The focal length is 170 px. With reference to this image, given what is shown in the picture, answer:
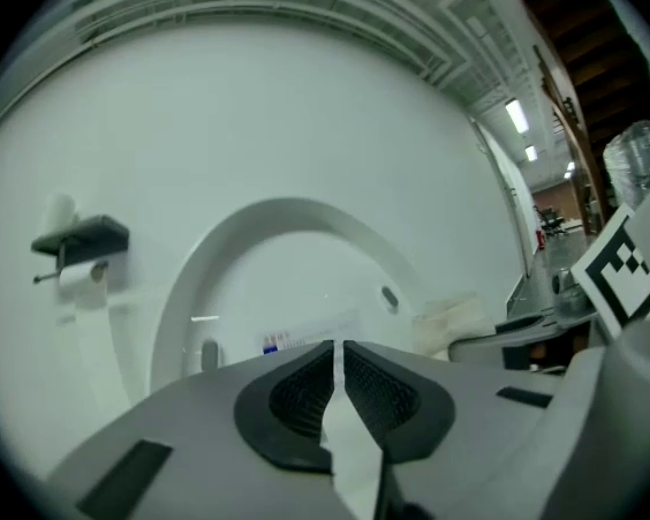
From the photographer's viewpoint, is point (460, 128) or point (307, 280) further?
point (460, 128)

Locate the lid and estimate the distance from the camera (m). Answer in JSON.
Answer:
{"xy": [292, 258], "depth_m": 0.250}

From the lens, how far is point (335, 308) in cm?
24.1

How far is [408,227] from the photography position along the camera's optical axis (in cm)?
52.4

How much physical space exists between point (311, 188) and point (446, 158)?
2.930 ft

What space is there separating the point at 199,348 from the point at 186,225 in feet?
0.86

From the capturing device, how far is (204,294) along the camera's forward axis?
0.19 meters

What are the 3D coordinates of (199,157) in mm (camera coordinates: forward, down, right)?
(351, -254, -316)

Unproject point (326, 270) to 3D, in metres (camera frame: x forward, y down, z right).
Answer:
(0.260, 0.016, 0.002)

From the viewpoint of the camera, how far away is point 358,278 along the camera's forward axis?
27.2 centimetres

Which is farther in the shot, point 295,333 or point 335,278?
point 335,278

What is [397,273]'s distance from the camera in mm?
283

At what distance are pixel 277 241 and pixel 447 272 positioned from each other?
1.990 ft

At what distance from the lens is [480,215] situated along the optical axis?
78.6 centimetres

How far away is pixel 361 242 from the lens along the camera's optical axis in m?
0.29

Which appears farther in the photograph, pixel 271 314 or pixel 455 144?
pixel 455 144

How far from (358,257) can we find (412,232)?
0.34m

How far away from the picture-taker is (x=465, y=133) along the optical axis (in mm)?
1119
